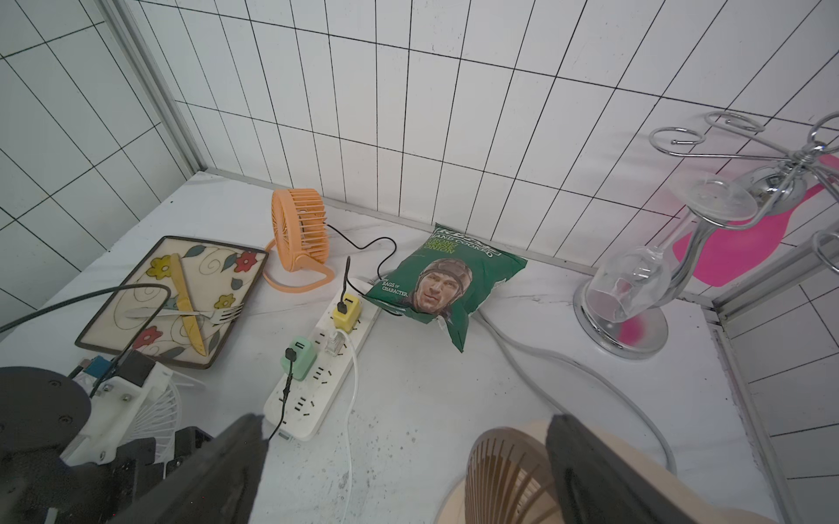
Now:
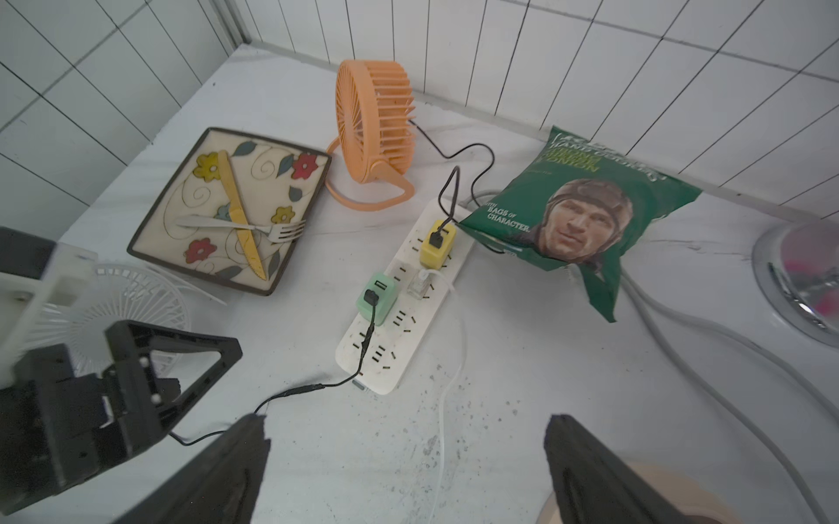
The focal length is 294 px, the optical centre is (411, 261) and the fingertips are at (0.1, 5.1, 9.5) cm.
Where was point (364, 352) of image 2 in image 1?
[285, 401]
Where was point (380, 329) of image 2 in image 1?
[302, 384]
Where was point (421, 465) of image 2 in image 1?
[336, 498]
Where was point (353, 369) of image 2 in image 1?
[278, 419]
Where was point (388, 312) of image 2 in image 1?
[308, 368]
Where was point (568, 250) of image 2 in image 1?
[430, 306]
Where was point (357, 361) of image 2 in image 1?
[280, 411]
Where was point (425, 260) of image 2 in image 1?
[337, 325]
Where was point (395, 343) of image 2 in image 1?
[314, 394]
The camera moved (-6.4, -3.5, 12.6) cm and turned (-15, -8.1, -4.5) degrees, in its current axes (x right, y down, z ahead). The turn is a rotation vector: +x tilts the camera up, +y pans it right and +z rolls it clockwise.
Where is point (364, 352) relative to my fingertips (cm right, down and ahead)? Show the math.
Same point in image 1: (285, 401)
Lens distortion: small, but non-square pixels can throw off triangulation
Estimated depth ≈ 29.1 cm
Right of the camera ≈ -4.7 cm
Down from the camera ≈ 8.4 cm
From the fingertips = (right, down, depth) - fingertips = (-4.7, 8.4, 29.1) - (0.1, 5.1, 9.5) = (-4.8, 3.3, 19.6) cm
Would the fingertips close on that exact spot? no
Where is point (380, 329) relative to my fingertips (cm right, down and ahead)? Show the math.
Same point in image 1: (302, 384)
Lens distortion: small, but non-square pixels can throw off triangulation
Estimated depth ≈ 33.2 cm
Right of the camera ≈ -3.5 cm
Down from the camera ≈ 7.2 cm
From the fingertips = (right, down, depth) - fingertips = (-3.5, 7.2, 33.2) - (0.1, 5.1, 9.5) = (-3.6, 2.1, 23.7) cm
Would the fingertips close on that exact spot? no
